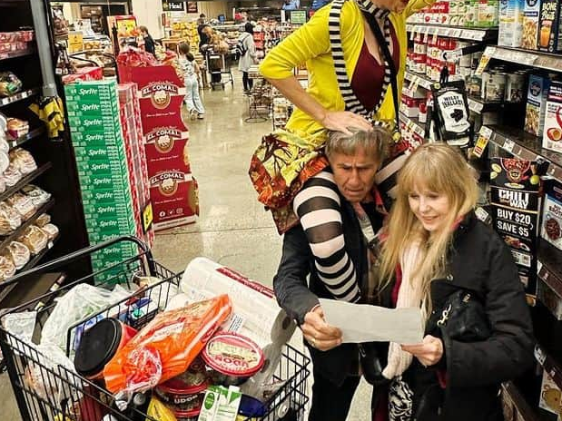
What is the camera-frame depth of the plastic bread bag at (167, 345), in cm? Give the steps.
Edges: (112, 395), (228, 296)
True size parallel to the image plane ≈ 38.7 cm
Size in pixels = √((228 − 112)² + (395 − 296)²) = 153 px
Focal length ≈ 520 px
Depth = focal length × true size / size in pixels = 520 × 38.7 / 153 = 131.5 cm
